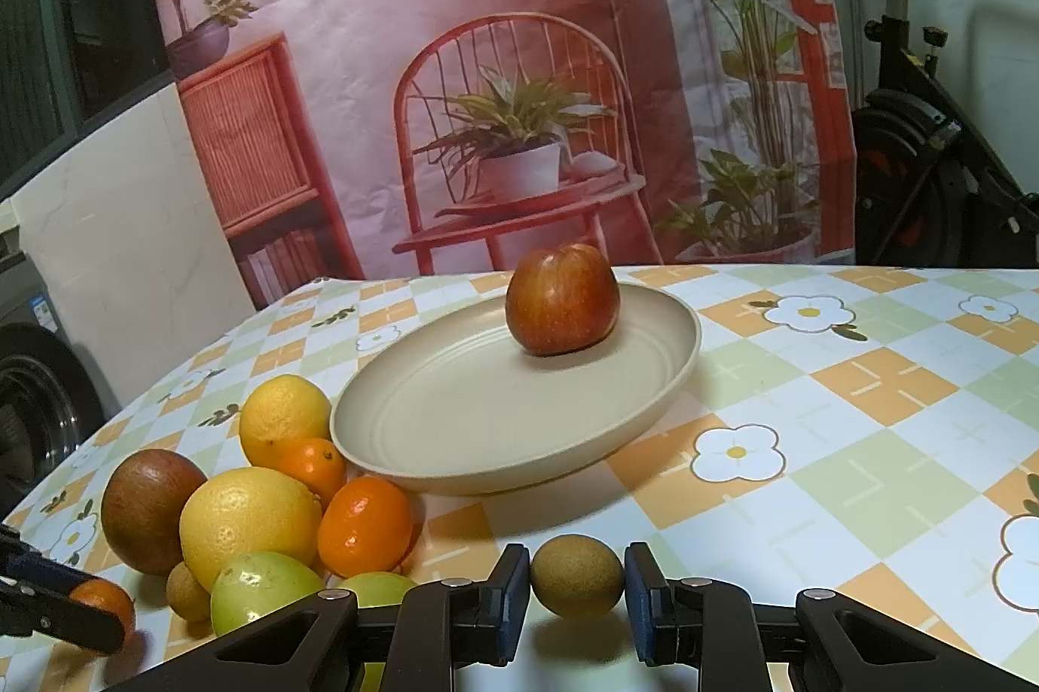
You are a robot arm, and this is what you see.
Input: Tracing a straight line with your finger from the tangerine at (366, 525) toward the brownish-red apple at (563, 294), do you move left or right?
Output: right
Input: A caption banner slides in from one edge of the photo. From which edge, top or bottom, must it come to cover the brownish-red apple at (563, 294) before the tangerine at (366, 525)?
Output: top
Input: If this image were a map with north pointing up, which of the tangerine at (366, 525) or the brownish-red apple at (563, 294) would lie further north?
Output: the brownish-red apple
